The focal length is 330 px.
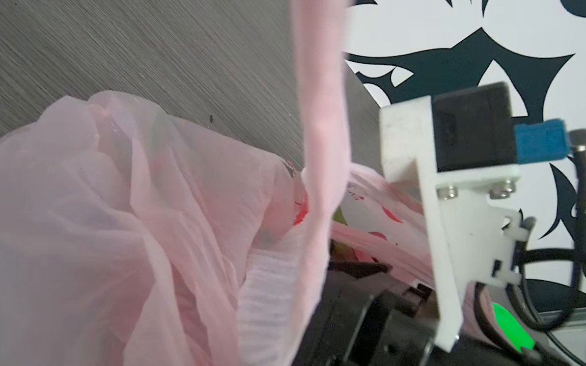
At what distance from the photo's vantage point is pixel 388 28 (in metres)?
0.601

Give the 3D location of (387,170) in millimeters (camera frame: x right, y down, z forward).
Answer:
(36, -4, 138)

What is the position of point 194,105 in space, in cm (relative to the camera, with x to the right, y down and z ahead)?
(-9.7, -6.9, 31.2)

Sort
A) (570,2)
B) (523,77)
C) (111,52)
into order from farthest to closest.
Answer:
(523,77) > (570,2) > (111,52)

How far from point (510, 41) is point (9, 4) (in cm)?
65.7

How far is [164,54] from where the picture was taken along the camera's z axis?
0.309m

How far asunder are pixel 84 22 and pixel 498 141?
29.8 cm

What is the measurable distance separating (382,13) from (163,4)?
386 mm

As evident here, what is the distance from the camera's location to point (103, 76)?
9.92 inches

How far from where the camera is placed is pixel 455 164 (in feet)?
0.428

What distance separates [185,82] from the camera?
0.316 m

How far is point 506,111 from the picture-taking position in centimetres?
13.0

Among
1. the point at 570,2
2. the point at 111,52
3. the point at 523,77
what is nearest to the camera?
the point at 111,52

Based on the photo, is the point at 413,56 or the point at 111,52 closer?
the point at 111,52

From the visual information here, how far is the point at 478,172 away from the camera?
5.05 inches

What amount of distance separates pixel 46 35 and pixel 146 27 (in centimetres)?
9.5

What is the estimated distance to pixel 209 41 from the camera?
0.365 meters

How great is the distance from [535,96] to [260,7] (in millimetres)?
483

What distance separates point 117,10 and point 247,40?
166mm

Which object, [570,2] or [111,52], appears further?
[570,2]

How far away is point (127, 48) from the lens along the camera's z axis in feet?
0.918

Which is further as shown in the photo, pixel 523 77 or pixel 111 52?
pixel 523 77

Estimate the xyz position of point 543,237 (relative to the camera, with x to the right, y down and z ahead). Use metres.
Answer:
(0.533, 0.116, 0.801)
